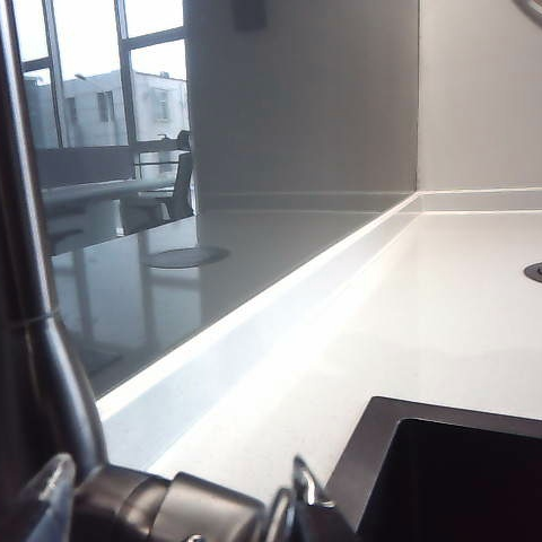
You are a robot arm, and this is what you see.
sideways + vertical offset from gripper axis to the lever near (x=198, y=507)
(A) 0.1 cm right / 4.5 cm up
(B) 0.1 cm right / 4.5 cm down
B
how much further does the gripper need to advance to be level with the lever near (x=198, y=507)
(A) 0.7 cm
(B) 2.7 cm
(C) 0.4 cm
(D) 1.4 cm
B
